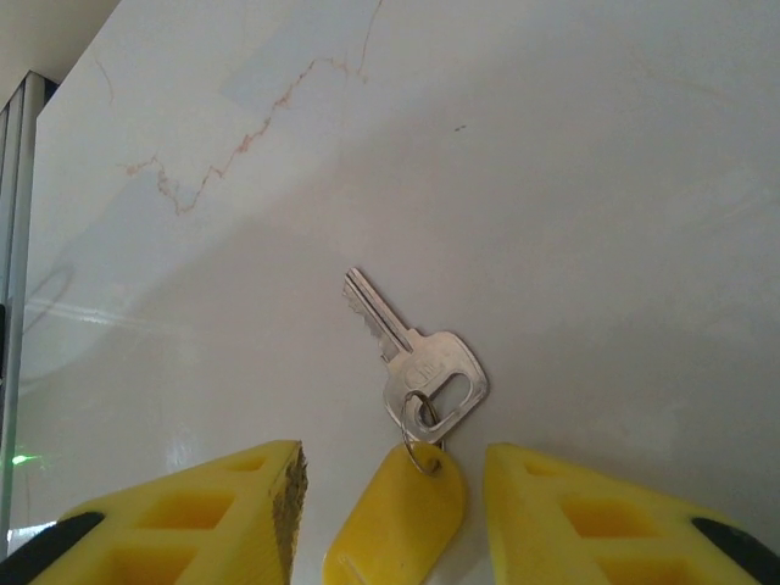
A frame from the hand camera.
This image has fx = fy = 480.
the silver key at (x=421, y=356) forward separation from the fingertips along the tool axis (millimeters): 29
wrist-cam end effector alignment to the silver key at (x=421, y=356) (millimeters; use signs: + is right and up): (+7, +5)
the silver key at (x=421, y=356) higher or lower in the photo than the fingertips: higher
